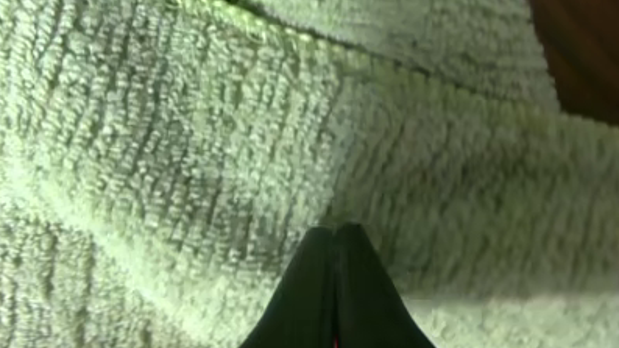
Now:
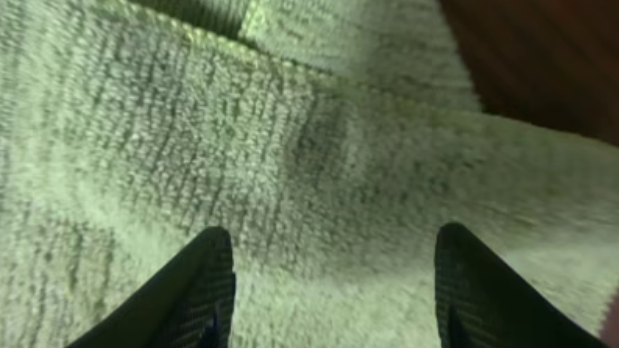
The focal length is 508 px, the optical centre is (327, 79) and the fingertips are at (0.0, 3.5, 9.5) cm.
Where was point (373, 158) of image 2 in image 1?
[410, 159]
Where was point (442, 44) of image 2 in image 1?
[512, 11]
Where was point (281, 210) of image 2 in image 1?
[294, 216]
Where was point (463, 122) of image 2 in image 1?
[532, 122]
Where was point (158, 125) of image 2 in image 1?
[136, 115]
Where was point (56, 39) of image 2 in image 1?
out of view
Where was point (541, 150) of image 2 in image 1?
out of view
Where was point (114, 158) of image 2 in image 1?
[80, 158]
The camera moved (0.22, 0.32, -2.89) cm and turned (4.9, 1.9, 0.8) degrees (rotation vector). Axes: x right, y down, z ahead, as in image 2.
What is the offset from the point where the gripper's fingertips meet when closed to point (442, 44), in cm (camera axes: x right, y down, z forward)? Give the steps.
Same point in image 1: (512, 11)
Lens distortion: small
Without the rotation = (512, 11) rotated by (-4.9, -1.9, -0.8) degrees = (491, 53)
Parallax in x = 491 - 442 = 49 px
Pixels from centre = 491 - 327 = 164 px
Depth = (focal length · move right - pixels from centre · move ahead) / parallax = (508 · 0.22 - 164 · (-2.89)) / 49 = (111.76 - (-473.96)) / 49 = 585.72 / 49 = 12.0 cm
Right of the camera = (x - centre x) · depth / focal length = (442 - 327) · 12.0 / 508 = 2.7 cm
Down from the camera = (y - centre y) · depth / focal length = (44 - 79) · 12.0 / 508 = -0.8 cm
Offset = (right, down, depth) - fingertips = (2.7, -0.8, 12.0) - (0.0, 3.5, 9.5) = (2.7, -4.3, 2.5) cm
Between the fingers? no
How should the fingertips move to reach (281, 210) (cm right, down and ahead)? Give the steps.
Same point in image 1: (294, 216)
Lens distortion: small
Without the rotation = (294, 216) rotated by (-4.9, -1.9, -0.8) degrees = (278, 265)
Parallax in y = 265 - 210 = 55 px
Pixels from centre = 265 - 79 = 186 px
Depth = (focal length · move down - pixels from centre · move ahead) / parallax = (508 · 0.32 - 186 · (-2.89)) / 55 = (162.56 - (-537.54)) / 55 = 700.1 / 55 = 12.7 cm
Right of the camera = (x - centre x) · depth / focal length = (281 - 327) · 12.7 / 508 = -1.1 cm
Down from the camera = (y - centre y) · depth / focal length = (210 - 79) · 12.7 / 508 = 3.3 cm
Offset = (right, down, depth) - fingertips = (-1.1, 3.3, 12.7) - (0.0, 3.5, 9.5) = (-1.1, -0.2, 3.2) cm
Between the fingers? no
